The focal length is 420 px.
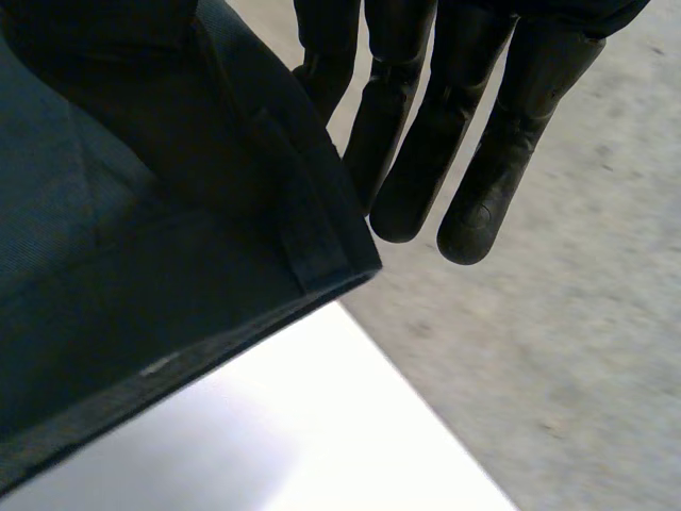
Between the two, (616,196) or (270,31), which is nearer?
(616,196)

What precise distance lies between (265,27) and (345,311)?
50.2 cm

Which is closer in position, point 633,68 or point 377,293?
point 633,68

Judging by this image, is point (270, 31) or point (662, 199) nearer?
point (662, 199)

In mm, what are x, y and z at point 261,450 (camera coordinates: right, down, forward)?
(-64, 168, 352)

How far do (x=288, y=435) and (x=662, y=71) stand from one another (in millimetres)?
573

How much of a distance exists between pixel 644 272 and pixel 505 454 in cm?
29.9

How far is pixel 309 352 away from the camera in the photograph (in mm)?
507

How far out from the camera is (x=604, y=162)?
0.508 metres

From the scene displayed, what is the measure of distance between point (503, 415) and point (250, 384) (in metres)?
0.369

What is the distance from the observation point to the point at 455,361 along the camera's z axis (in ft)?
1.968

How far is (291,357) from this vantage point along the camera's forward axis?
1.573 ft

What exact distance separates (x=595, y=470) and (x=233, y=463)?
0.469 meters

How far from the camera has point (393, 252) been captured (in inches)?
24.99

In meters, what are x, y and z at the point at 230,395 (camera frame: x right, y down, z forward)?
(-0.096, 0.130, 0.378)

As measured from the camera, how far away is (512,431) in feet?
1.869

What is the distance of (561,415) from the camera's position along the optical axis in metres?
0.542

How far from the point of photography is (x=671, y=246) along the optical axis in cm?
48.3

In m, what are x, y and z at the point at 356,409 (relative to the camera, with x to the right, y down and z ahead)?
(0.024, 0.183, 0.487)

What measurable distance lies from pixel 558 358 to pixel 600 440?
11.0cm

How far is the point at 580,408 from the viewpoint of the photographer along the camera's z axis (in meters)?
0.532
